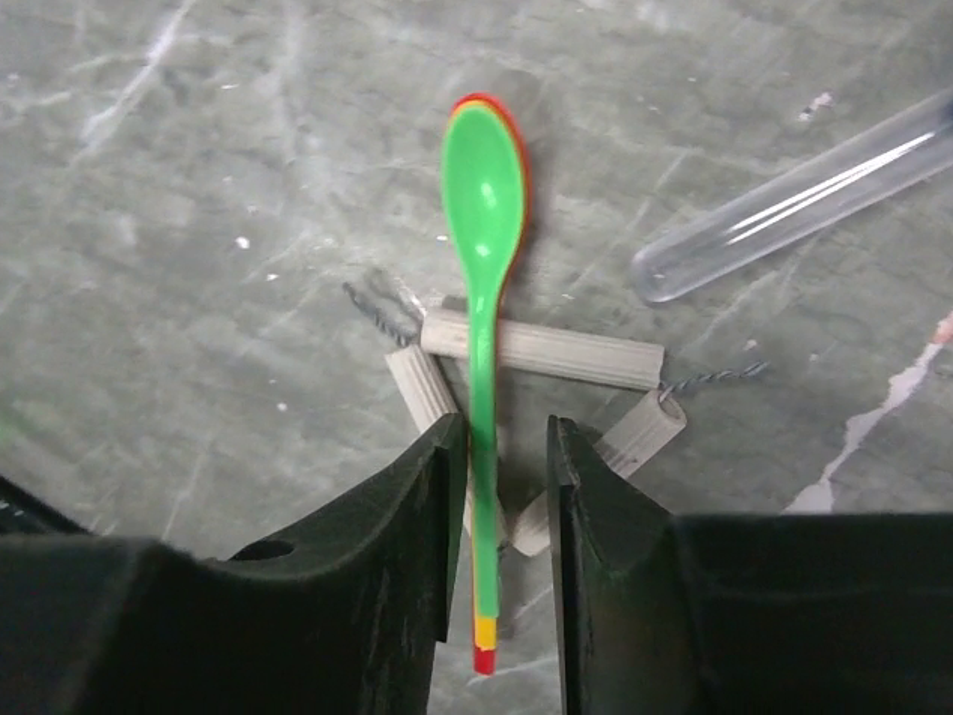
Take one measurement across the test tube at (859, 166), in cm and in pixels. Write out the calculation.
True size ≈ 1.3 cm
Endpoints: (848, 142), (876, 200)
Size in pixels = √((876 - 848)² + (200 - 142)²) = 64 px
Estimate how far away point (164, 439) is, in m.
0.189
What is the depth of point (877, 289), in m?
0.134
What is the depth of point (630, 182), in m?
0.138
